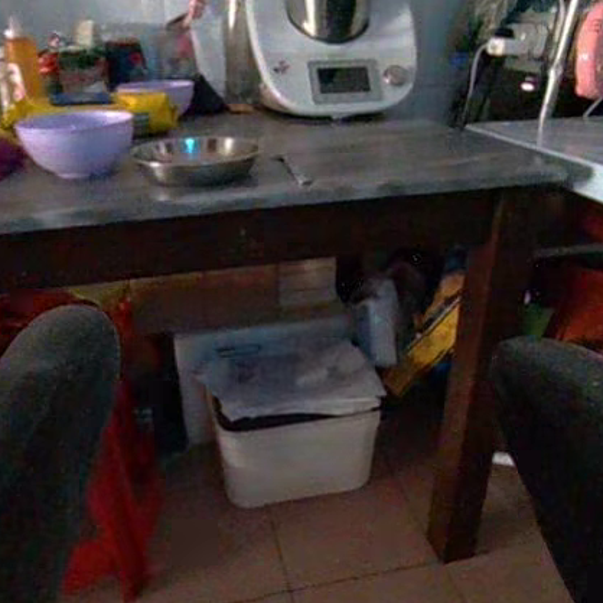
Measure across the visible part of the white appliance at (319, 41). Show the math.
True size ~ 27.5 cm
Endpoints: (251, 41), (414, 41)
Size in the image = 414 - 251 = 163 px
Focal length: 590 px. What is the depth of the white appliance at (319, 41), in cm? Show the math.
Depth = focal length * true size / size in the image = 590 * 27.5 / 163 = 99.5 cm
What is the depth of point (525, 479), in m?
0.092
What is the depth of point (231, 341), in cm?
115.5
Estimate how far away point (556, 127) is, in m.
0.896
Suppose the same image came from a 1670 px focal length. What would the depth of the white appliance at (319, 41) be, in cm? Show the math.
Depth = focal length * true size / size in the image = 1670 * 27.5 / 163 = 281.7 cm
